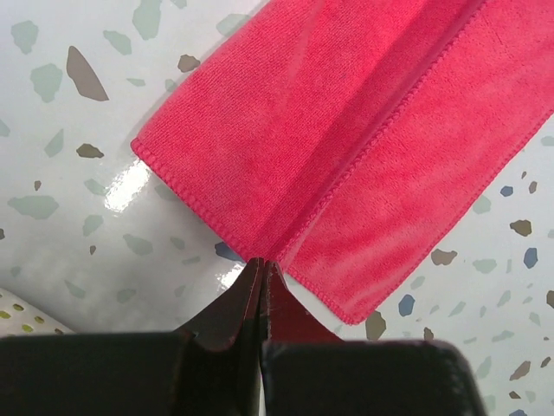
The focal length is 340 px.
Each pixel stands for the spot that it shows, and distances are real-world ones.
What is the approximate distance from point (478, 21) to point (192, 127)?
174mm

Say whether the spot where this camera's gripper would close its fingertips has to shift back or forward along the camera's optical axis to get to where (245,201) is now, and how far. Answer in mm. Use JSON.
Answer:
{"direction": "forward", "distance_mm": 39}

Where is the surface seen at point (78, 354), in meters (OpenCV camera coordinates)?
(-0.020, 0.014, 0.032)

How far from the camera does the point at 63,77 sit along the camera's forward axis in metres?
0.162

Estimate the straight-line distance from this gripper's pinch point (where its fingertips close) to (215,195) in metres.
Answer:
0.055

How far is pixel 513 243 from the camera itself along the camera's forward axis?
0.235 metres

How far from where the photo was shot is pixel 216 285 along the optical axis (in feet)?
0.654

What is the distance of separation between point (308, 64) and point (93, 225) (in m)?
0.144

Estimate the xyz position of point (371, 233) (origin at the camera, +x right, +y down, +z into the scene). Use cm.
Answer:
(5.5, 1.4, 20.8)

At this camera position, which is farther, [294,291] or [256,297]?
[294,291]

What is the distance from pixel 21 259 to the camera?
0.576 ft

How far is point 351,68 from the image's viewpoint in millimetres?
185

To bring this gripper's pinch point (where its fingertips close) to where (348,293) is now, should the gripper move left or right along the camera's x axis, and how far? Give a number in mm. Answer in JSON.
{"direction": "right", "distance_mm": 50}

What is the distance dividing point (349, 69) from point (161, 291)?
0.536 feet

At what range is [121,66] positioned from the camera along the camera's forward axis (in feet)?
0.545

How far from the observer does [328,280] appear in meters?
0.210

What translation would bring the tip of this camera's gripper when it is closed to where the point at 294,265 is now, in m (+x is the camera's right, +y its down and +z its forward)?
(0.015, 0.009, 0.055)

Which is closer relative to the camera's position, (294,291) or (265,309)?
(265,309)

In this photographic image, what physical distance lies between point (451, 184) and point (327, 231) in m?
0.086

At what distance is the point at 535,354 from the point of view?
0.857 ft

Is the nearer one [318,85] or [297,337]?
[297,337]

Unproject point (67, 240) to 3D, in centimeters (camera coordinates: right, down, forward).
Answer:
(-11.4, 1.6, 17.8)

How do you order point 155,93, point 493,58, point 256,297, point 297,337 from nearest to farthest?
point 297,337, point 256,297, point 155,93, point 493,58

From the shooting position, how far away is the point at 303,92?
0.597ft

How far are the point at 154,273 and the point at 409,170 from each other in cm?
16.1

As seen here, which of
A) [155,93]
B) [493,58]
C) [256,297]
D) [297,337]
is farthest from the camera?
[493,58]

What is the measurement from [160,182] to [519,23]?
0.229 meters
